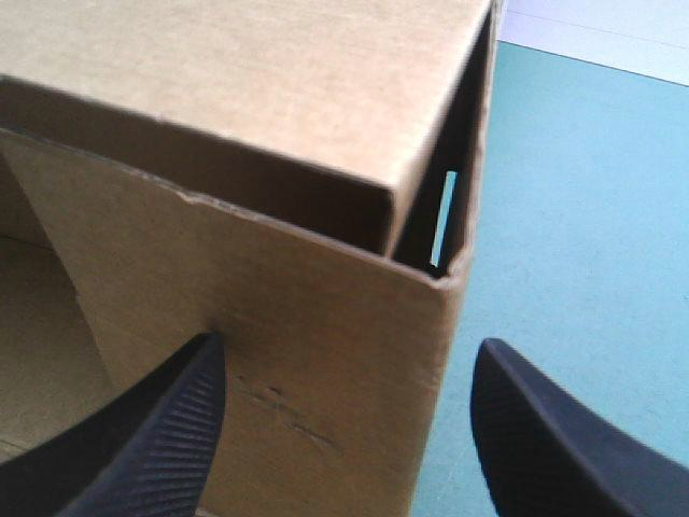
Q1. fingertips—the box near (230, 166) distance?
1. 17.5 cm
2. 5.5 cm
3. 9.8 cm
A1. 2

